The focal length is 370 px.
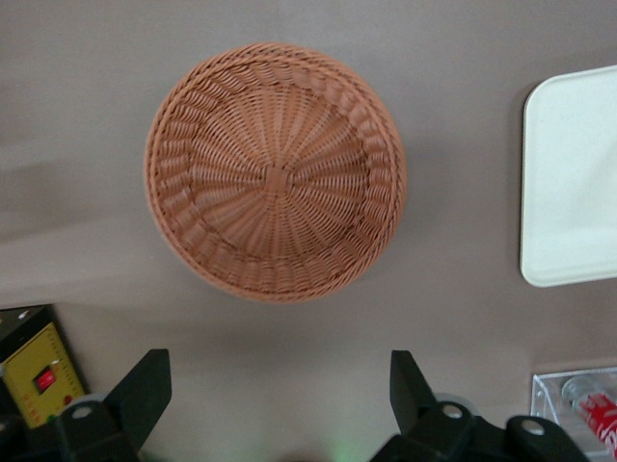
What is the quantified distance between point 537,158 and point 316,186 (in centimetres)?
27.0

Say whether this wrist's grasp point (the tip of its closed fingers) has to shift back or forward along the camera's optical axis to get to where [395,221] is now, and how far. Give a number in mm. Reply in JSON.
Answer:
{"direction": "forward", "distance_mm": 260}

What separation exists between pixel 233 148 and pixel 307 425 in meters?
0.460

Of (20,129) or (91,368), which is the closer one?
(20,129)

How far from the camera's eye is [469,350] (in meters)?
0.554

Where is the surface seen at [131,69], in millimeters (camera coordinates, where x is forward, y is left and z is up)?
(429, 207, 192)

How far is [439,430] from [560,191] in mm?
475

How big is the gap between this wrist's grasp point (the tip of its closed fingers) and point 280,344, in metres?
0.412

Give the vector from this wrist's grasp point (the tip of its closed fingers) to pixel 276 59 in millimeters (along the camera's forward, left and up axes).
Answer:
(205, 22, 228)

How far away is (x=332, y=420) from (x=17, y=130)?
0.604 m

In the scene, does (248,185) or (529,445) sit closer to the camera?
(529,445)

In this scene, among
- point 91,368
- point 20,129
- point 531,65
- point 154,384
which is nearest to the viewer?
point 154,384

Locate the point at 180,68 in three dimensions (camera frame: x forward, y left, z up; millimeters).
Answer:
(427, 150, 192)

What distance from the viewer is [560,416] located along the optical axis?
0.587m

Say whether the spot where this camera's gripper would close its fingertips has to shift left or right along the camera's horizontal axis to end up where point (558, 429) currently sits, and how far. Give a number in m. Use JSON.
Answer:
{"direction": "right", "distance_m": 0.076}

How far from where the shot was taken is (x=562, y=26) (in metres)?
0.403

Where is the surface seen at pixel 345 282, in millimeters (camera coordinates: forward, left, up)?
(456, -42, -57)

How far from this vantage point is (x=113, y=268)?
521mm

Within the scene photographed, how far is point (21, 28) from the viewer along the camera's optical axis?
417 millimetres

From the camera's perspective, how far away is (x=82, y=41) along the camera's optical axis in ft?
1.379

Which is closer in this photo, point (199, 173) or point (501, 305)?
point (199, 173)

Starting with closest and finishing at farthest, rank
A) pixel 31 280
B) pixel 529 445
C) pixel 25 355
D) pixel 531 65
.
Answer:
1. pixel 529 445
2. pixel 531 65
3. pixel 25 355
4. pixel 31 280

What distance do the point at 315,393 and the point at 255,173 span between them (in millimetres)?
359

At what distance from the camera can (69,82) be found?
435mm

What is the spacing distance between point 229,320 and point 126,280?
156mm

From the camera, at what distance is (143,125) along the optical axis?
45.1 cm

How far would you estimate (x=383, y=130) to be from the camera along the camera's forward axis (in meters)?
0.390
